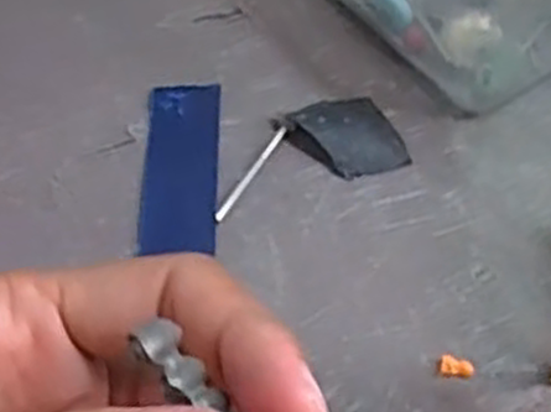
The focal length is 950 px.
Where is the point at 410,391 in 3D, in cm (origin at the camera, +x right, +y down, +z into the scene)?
(3.3, 4.6, 23.1)

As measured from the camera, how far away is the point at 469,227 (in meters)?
0.259

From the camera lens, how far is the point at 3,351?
169 millimetres

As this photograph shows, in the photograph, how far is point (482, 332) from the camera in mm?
240

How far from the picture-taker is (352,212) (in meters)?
0.262

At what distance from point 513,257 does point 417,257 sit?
0.026 meters

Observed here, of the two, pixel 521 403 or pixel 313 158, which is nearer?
pixel 521 403

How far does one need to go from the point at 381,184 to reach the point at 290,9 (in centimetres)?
7.4

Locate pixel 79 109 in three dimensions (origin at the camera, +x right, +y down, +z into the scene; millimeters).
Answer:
(-57, -28, 282)

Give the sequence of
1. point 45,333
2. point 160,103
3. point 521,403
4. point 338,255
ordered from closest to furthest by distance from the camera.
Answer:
point 45,333, point 521,403, point 338,255, point 160,103

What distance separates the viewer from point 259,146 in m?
0.272

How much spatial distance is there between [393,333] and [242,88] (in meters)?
0.091

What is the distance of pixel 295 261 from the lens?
0.826 ft

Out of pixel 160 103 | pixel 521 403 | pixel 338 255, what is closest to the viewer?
pixel 521 403

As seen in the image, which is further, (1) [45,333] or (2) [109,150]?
(2) [109,150]

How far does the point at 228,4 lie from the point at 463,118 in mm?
85

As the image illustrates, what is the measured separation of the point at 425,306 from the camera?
0.244m

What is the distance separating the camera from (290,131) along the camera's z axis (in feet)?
0.900

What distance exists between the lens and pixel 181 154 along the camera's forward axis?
0.889 ft

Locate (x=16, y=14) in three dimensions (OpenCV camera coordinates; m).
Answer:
(-0.082, -0.061, 0.304)

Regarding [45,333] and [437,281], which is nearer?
[45,333]

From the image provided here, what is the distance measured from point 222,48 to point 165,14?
2.4 cm

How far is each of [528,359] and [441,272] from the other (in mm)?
32
